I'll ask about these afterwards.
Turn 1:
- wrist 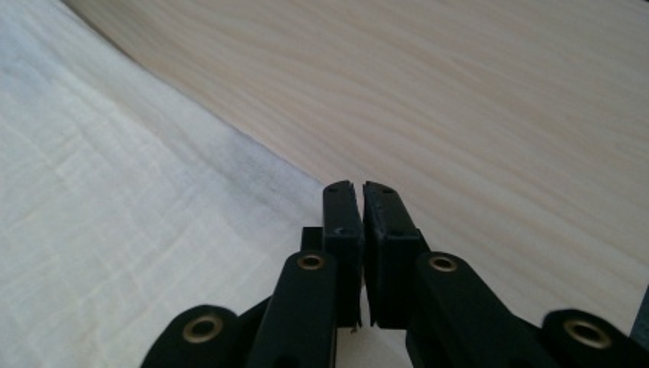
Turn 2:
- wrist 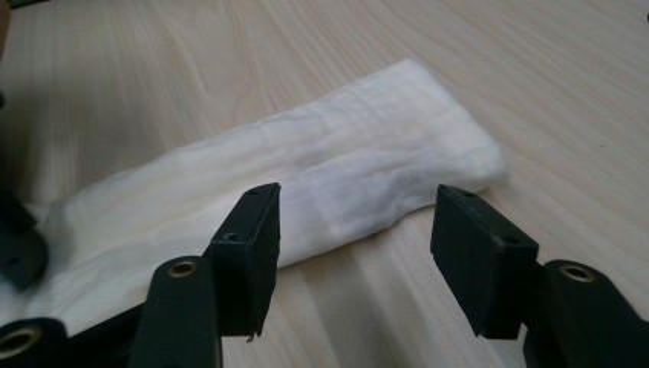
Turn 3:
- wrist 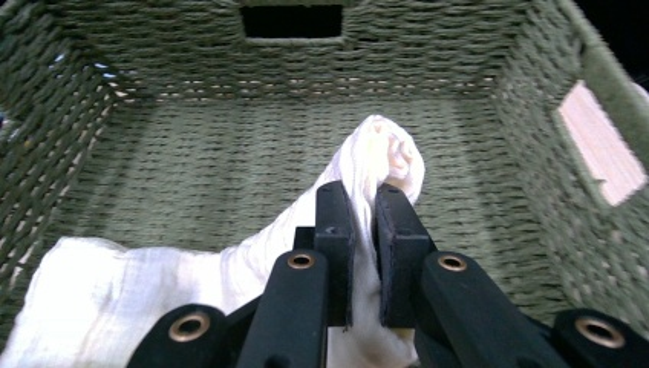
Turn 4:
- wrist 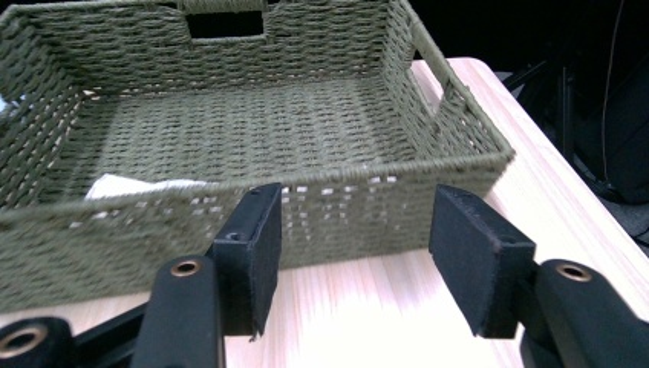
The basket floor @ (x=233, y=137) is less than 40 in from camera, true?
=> yes
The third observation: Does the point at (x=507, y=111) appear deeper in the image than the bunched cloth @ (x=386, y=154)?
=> yes
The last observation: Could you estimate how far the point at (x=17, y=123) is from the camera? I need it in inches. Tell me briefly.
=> Estimated at 11.9 in.
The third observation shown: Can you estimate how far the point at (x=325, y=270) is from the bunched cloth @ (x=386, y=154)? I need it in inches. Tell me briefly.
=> Looks like 1.7 in.
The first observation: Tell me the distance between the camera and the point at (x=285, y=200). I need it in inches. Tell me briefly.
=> Approximately 5.7 in.
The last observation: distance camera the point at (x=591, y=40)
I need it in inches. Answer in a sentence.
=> Its depth is about 45.0 in.
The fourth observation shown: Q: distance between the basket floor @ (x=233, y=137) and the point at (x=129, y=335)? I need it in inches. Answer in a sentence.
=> I'd say 13.0 in.
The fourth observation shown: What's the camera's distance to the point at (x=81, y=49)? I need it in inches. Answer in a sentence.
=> The point at (x=81, y=49) sits about 14.0 in away.
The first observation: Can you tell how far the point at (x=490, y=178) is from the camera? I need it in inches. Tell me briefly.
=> Close to 6.3 in.
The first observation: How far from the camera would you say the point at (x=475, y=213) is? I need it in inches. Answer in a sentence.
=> It's 5.9 in away.
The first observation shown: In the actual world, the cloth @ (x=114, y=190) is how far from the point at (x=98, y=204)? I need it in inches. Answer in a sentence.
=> I'd say 0.3 in.
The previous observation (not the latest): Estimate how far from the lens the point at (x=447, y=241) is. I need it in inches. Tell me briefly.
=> About 9.8 in.
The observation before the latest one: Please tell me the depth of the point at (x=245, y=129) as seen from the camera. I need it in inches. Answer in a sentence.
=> I'd estimate 12.4 in.
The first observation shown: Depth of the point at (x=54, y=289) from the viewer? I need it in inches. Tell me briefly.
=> Somewhere near 5.0 in.
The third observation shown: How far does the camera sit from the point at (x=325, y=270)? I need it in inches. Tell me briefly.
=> Close to 2.6 in.
